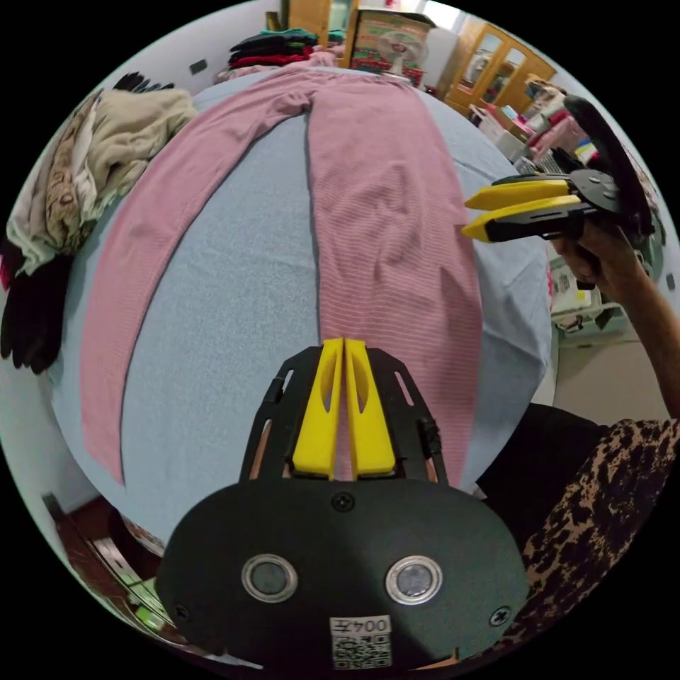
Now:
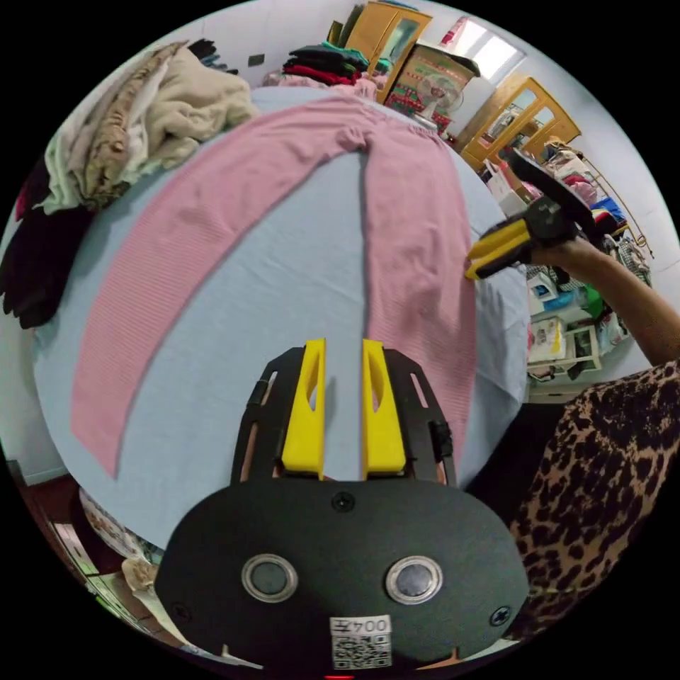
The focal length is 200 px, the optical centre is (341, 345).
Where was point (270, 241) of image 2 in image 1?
[209, 229]
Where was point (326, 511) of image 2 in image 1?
on the gripper
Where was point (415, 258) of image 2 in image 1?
[378, 201]
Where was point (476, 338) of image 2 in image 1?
[479, 288]
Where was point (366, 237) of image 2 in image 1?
[312, 193]
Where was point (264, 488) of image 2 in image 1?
on the gripper
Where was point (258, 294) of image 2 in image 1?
[201, 287]
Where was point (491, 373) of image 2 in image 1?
[504, 330]
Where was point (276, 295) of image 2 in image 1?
[217, 283]
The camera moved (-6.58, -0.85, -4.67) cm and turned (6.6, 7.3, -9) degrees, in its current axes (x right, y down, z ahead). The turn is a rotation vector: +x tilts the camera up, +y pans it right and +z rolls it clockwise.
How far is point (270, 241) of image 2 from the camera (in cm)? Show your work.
Match in image 1: (209, 229)
Lens distortion: too large to triangulate
Depth by eye ≈ 22.2 cm
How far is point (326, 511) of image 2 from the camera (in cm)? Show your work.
Match in image 1: it moves with the camera, so can't triangulate
Depth by eye ≈ 4.3 cm
